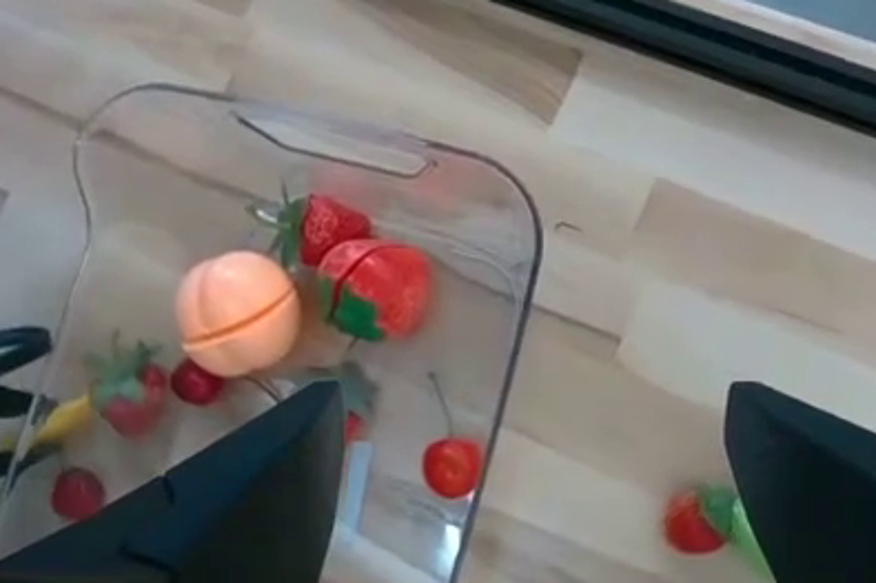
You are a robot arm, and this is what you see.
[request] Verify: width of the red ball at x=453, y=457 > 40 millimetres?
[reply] No
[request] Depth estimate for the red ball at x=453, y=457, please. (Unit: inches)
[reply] 12 inches
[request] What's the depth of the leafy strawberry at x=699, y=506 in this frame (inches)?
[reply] 11 inches
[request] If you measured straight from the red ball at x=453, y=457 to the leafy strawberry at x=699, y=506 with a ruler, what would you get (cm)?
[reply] 10 centimetres
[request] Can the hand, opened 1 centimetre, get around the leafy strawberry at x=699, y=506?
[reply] No
